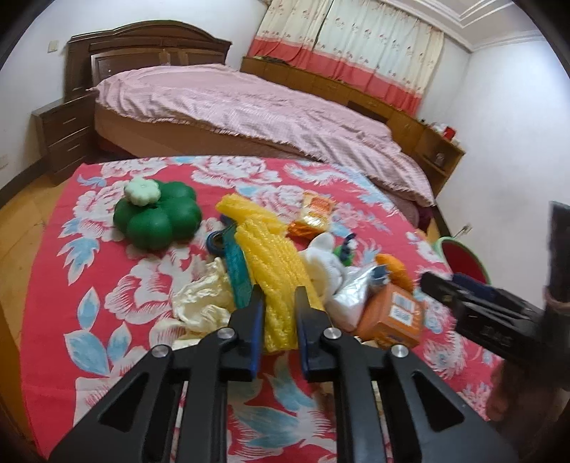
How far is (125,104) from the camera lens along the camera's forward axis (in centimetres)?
77.8

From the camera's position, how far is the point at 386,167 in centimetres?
71.2

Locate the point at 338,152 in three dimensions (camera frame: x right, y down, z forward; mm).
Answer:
(200, -297, 731)

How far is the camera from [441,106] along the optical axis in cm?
210.0

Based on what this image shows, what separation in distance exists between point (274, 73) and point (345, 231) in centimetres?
317.7

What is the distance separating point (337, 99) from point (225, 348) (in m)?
3.128

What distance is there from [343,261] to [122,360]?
197mm

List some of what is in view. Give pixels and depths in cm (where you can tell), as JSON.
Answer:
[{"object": "yellow foam net", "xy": [274, 264]}, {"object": "green flower-shaped container", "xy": [157, 214], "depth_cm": 17.5}, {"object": "red flowered tablecloth", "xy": [107, 321], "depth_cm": 11.8}]

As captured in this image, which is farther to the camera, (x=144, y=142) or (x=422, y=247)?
(x=144, y=142)

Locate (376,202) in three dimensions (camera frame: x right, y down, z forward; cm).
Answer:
(17.5, -6.3, 38.2)

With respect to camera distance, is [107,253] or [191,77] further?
[191,77]

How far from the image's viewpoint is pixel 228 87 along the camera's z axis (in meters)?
1.256

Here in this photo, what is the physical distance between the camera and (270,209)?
271 millimetres

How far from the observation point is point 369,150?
2.480 ft

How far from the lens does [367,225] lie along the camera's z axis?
1.023ft

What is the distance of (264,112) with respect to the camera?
80.1cm

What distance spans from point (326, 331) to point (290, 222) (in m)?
0.192

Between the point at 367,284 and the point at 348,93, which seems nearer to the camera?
the point at 367,284
